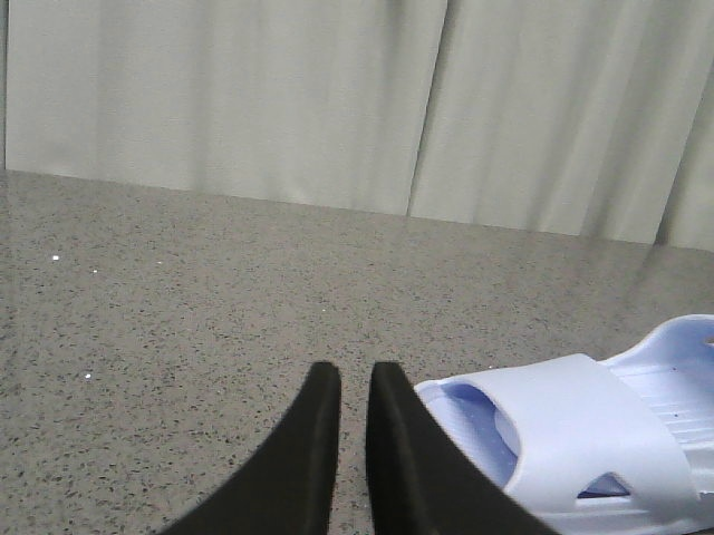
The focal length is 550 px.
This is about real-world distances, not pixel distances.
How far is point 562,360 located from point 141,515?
215 mm

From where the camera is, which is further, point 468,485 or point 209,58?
point 209,58

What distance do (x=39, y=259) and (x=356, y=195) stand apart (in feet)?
1.152

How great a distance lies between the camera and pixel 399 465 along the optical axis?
0.077 metres

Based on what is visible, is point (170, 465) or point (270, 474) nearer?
point (270, 474)

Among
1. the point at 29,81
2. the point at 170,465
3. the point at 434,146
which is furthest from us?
the point at 434,146

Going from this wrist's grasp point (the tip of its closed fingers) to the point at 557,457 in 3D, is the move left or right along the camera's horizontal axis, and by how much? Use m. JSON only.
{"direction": "right", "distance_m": 0.083}

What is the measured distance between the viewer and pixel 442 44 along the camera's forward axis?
0.614 m

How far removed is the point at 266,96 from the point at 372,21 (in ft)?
0.449

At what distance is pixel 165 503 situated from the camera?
0.772 feet

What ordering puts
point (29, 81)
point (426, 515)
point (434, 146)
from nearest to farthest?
point (426, 515) → point (29, 81) → point (434, 146)

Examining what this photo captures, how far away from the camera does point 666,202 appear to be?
2.585ft

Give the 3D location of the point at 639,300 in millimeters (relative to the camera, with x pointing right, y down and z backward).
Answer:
(291, 57, -573)

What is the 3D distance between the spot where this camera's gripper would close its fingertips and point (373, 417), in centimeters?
1.5

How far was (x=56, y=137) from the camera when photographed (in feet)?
1.778

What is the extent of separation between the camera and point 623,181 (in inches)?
29.76

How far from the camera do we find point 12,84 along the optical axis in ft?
1.689

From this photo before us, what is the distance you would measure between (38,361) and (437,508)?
29.6 cm

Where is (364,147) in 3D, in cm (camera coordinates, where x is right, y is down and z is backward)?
(0.8, -11.3, -63.8)

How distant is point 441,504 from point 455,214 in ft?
2.112

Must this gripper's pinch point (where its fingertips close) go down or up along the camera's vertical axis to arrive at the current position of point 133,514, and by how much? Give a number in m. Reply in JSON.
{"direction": "down", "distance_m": 0.077}

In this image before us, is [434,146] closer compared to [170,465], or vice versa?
[170,465]

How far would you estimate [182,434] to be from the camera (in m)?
0.273

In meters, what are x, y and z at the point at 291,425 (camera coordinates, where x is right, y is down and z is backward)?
(-0.010, 0.028, -0.086)

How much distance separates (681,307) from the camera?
1.901 feet

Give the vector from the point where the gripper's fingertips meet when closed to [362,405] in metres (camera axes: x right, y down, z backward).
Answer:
(0.003, 0.061, -0.206)

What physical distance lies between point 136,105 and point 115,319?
0.282 metres
